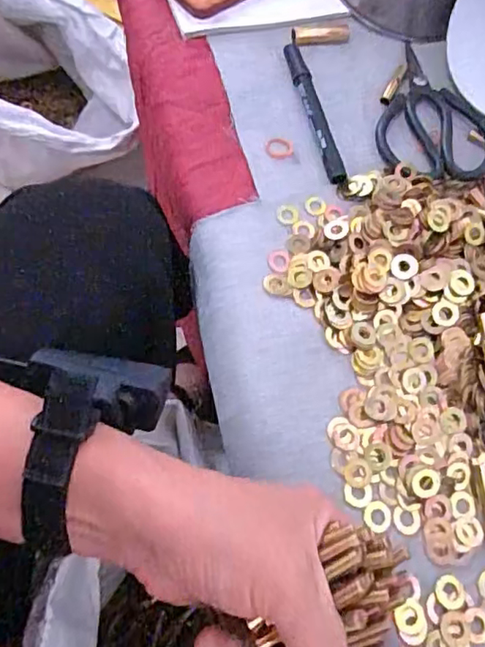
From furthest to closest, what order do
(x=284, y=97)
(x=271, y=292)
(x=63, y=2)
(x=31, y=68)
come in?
(x=31, y=68)
(x=63, y=2)
(x=284, y=97)
(x=271, y=292)

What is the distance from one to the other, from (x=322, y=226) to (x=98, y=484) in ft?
0.706

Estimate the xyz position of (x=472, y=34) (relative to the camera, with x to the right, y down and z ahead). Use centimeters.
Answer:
(18.9, -23.9, 44.1)

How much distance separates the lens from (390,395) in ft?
1.180

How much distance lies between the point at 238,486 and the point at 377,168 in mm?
257

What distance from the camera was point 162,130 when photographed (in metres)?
0.440

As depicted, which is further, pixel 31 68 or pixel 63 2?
pixel 31 68

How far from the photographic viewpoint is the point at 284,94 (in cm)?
44.5

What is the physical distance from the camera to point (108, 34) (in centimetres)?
65.2

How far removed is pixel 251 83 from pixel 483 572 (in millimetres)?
375

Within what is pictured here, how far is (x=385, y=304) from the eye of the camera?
37.0 centimetres

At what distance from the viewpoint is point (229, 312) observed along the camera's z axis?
1.279 feet

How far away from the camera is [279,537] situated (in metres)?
0.269

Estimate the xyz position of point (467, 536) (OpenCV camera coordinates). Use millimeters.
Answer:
(129, 120, 336)

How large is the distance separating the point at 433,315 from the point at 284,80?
22.5cm

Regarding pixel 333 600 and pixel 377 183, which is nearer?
pixel 333 600

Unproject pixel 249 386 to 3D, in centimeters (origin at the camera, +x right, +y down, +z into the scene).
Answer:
(0.6, 3.8, 37.4)

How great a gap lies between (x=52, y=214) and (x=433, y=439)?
0.888ft

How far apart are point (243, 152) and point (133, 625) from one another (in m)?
0.459

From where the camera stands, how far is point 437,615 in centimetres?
32.2

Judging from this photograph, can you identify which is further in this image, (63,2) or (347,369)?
(63,2)

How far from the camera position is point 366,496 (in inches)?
13.46

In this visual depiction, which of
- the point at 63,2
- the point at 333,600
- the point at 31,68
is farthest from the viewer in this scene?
the point at 31,68
